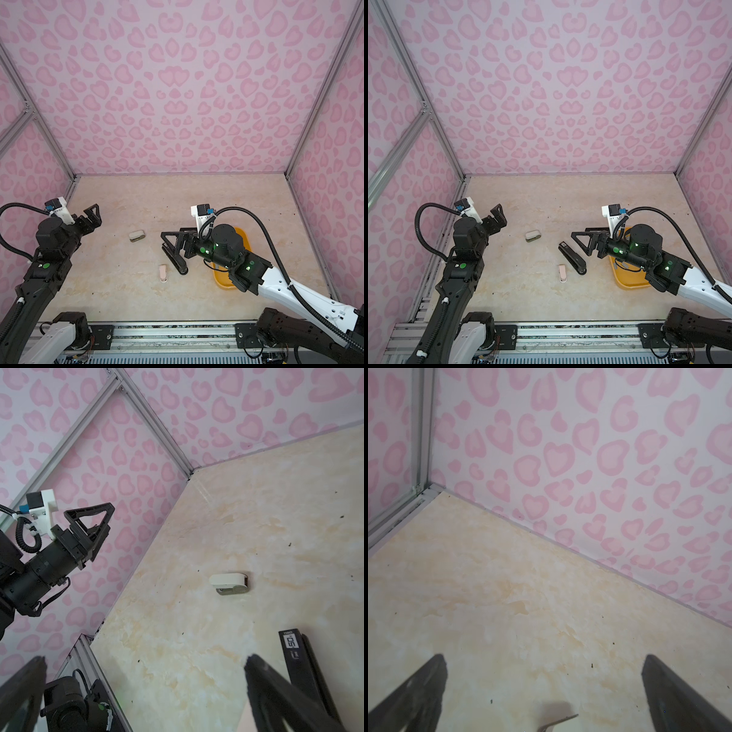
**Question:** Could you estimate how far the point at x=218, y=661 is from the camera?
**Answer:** I'd estimate 37.0 cm.

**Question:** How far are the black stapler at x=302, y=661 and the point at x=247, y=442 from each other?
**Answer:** Just about 57.7 cm.

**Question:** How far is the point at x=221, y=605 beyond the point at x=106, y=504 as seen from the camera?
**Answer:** by 9.9 cm

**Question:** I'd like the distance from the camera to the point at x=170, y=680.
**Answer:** 39.6 cm, roughly.

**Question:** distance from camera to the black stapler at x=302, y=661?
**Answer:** Its depth is about 27.5 cm.

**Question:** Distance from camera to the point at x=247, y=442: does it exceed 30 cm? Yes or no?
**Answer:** yes

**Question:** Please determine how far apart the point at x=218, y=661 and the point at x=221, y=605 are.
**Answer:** About 9.7 cm, straight-line.

